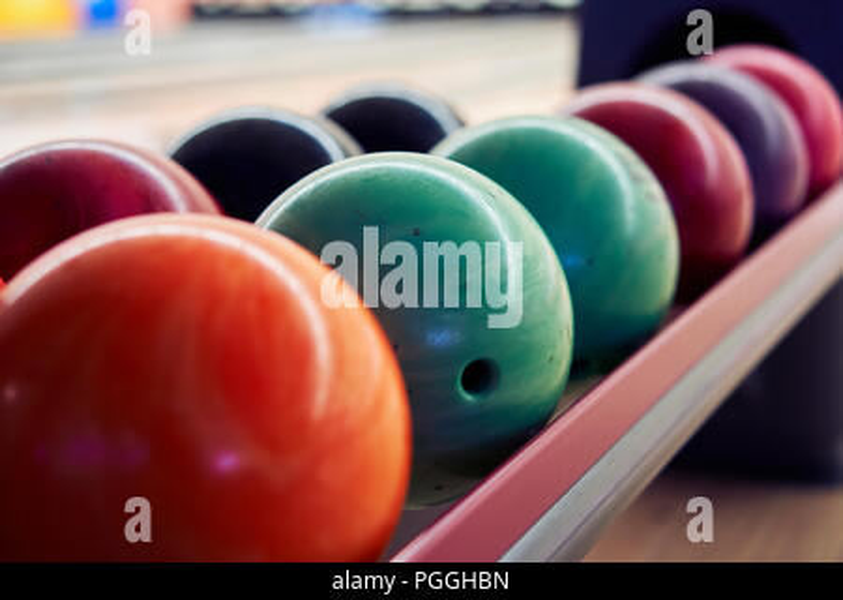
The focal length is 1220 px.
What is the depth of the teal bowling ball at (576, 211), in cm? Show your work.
Edges: (484, 122), (639, 346)
Physical span ≈ 29.6 cm
Span in the image = √((639 - 484)² + (346 - 122)²) = 272 px
Depth = focal length · physical span / span in the image = 1220 · 29.6 / 272 = 132.8 cm
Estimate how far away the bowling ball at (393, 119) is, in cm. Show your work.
Edges: (326, 118), (461, 118)
Physical span ≈ 18.1 cm
Span in the image = 461 - 326 = 135 px
Depth = focal length · physical span / span in the image = 1220 · 18.1 / 135 = 163.6 cm
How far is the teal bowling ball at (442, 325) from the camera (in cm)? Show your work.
Edges: (340, 160), (503, 461)
Physical span ≈ 28.2 cm
Span in the image = √((503 - 340)² + (461 - 160)²) = 342 px
Depth = focal length · physical span / span in the image = 1220 · 28.2 / 342 = 100.6 cm
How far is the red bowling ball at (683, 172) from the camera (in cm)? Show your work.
Edges: (595, 86), (717, 280)
Physical span ≈ 31.0 cm
Span in the image = √((717 - 595)² + (280 - 86)²) = 229 px
Depth = focal length · physical span / span in the image = 1220 · 31.0 / 229 = 165.2 cm
